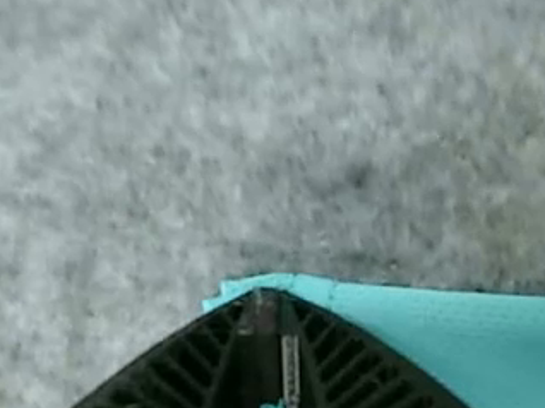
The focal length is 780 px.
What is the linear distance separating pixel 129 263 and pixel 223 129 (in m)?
0.026

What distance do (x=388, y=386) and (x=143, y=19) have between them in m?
0.060

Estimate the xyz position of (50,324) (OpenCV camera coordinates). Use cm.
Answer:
(-3.5, 1.9, 12.5)

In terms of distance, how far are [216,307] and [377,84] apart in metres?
0.042

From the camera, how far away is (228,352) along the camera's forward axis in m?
0.109

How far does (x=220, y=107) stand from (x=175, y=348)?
3.5cm

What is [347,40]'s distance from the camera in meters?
0.110

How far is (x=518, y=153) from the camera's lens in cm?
11.4

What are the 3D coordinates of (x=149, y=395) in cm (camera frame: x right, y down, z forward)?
(-1.6, 2.5, 10.2)

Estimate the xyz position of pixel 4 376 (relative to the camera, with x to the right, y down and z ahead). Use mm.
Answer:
(-43, 27, 128)

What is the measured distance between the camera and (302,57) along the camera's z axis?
11.1cm

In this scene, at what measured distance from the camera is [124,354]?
0.412 ft

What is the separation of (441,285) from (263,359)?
30mm

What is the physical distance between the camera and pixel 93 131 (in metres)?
0.115

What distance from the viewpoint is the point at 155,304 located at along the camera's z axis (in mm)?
123

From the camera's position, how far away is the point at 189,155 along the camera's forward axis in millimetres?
115

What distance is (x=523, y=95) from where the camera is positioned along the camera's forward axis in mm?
111
